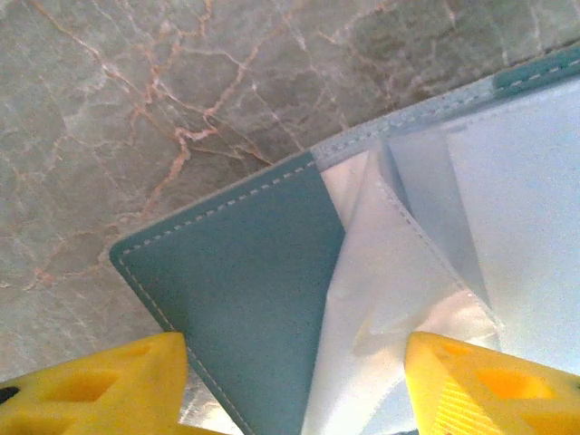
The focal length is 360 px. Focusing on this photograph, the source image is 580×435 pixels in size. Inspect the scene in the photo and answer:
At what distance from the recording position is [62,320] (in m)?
0.190

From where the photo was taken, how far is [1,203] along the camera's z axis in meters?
0.156

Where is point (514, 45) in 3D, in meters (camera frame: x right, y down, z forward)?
(0.043, -0.033, 0.069)

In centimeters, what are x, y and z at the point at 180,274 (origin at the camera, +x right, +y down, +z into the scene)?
(-3.3, 1.8, 10.4)

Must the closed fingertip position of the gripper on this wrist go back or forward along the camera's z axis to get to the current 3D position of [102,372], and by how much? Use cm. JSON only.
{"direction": "back", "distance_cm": 2.3}

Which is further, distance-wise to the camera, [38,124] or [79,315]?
[79,315]

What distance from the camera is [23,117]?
0.125 m

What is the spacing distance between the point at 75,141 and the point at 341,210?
0.097 metres

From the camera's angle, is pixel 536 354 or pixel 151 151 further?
pixel 151 151

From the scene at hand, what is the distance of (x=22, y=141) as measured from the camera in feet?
0.431

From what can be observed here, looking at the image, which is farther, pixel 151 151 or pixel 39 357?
pixel 39 357

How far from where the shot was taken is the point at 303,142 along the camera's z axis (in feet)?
0.308

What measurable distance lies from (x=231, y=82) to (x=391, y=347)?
3.27 inches

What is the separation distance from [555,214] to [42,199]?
0.174m

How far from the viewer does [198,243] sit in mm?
98

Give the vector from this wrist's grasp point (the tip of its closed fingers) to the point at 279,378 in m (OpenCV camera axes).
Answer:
(-0.005, 0.017, 0.020)

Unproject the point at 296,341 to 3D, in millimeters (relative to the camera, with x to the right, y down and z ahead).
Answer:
(1, 37, 104)

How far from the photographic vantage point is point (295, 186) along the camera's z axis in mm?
87

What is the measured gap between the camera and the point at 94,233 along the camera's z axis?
0.143 m

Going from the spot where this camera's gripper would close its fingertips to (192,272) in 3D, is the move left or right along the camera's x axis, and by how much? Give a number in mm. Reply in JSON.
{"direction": "left", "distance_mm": 30}

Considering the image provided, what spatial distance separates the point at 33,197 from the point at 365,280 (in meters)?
0.139

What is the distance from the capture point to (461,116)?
0.251 feet

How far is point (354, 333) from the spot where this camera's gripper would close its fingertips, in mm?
17

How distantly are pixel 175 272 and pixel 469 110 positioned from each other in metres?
0.088

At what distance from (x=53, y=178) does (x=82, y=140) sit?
0.028 metres

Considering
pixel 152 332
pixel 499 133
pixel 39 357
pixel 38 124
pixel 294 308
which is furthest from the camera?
pixel 39 357

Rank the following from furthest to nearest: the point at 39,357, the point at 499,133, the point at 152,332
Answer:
the point at 39,357, the point at 152,332, the point at 499,133
